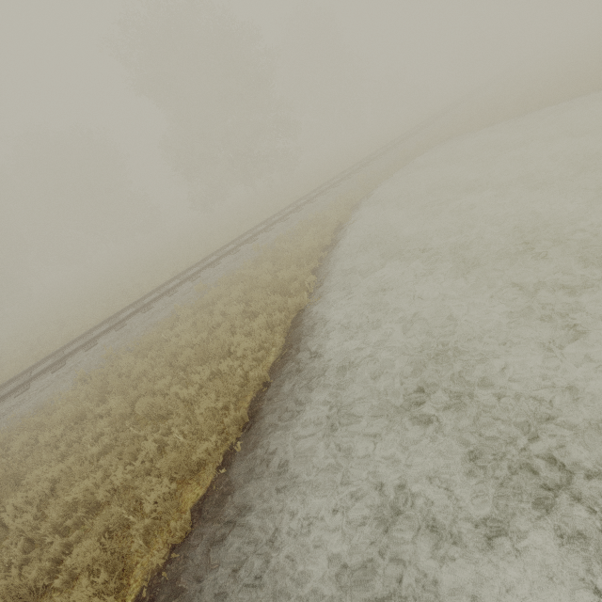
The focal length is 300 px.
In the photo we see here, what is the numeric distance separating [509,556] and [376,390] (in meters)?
2.77

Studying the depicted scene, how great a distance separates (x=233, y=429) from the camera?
5656 millimetres

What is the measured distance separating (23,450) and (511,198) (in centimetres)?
1655

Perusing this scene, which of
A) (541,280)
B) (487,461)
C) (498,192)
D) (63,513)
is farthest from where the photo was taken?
(498,192)

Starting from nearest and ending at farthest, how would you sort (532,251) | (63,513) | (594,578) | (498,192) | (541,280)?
1. (594,578)
2. (63,513)
3. (541,280)
4. (532,251)
5. (498,192)

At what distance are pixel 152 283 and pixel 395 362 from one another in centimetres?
1722

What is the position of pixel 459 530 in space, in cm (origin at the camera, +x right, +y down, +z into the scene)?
(189, 273, 358)

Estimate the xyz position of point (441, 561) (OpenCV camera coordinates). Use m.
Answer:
(1.59, 2.95, 3.41)

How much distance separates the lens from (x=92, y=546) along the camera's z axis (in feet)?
14.8

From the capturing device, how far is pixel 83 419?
27.3 feet

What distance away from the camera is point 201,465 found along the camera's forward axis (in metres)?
5.52

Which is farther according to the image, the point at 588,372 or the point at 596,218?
the point at 596,218

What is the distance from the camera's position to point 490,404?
4711mm

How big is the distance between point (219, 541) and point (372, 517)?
2.24 meters

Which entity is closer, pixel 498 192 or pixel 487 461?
pixel 487 461

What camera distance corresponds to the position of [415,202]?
1367 centimetres

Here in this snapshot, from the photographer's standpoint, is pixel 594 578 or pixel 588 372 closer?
pixel 594 578

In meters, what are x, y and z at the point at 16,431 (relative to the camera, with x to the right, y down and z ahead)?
(-8.23, 3.77, 8.71)

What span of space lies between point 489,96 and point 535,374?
3177 cm

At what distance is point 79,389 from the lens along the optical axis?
393 inches

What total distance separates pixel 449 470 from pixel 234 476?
3.40 m
